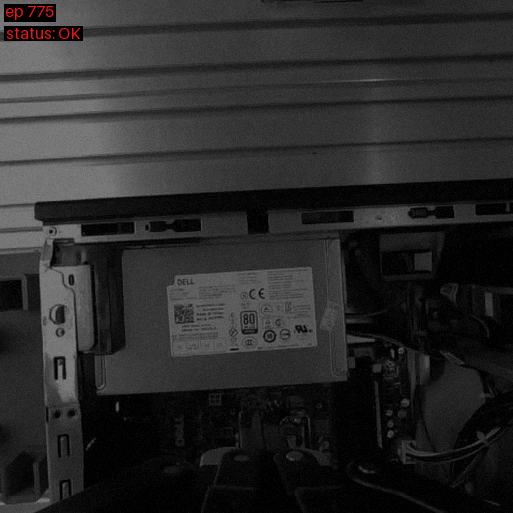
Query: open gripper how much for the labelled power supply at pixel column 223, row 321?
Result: 3 inches.
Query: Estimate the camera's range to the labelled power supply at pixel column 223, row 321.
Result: 9 inches.
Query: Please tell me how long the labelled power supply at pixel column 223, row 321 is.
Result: 4 inches.
